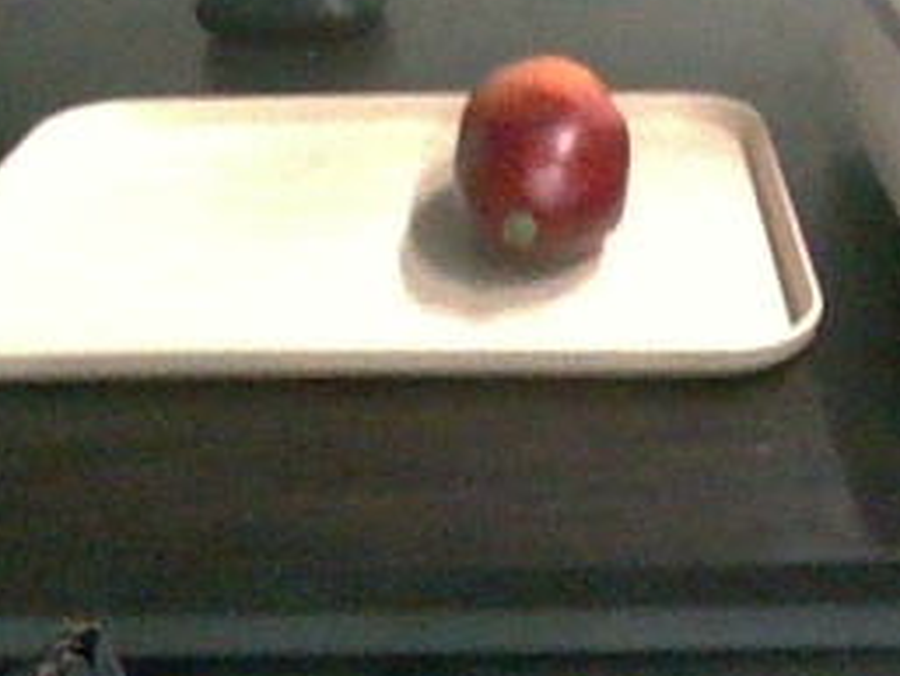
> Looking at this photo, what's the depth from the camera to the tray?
I'd estimate 0.51 metres.
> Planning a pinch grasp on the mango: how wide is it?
0.06 metres
